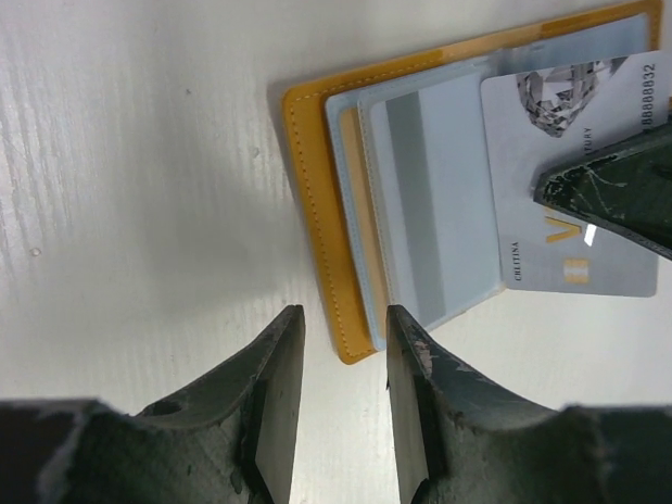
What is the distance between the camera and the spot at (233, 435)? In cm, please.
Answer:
About 6.0 centimetres.
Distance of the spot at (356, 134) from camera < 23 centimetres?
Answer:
yes
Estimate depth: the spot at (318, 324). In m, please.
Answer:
I'd say 0.172 metres.
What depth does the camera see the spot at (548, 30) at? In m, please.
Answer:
Roughly 0.170 metres from the viewpoint.
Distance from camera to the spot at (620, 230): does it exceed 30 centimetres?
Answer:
no
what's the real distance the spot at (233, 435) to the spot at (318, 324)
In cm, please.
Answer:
It's about 11.2 centimetres.
